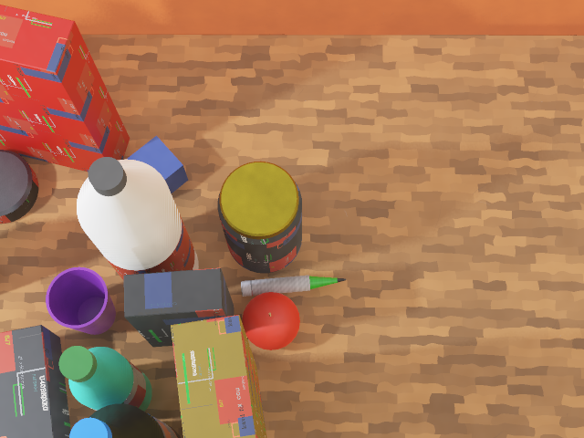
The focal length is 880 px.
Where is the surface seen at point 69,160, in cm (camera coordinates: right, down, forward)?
(-26.5, -7.0, 104.4)

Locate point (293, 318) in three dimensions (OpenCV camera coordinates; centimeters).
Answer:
(0.1, 10.8, 96.3)

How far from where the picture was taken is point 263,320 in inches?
37.54

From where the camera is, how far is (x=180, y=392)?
0.70 m

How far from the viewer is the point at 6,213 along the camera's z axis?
1.02 metres

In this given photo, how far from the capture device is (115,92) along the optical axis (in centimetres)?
110.4

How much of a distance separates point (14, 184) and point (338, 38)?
440 mm

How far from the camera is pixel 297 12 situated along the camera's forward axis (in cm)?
125.5

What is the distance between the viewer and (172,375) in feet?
3.26

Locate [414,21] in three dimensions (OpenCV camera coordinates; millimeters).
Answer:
(177, -285, 1276)

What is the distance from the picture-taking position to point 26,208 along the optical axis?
1.04m

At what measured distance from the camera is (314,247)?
103.9 centimetres

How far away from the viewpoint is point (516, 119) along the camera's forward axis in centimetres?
108.6

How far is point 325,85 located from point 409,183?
0.17m

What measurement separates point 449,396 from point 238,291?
0.871 ft

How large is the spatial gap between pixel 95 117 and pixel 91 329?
23.2 cm
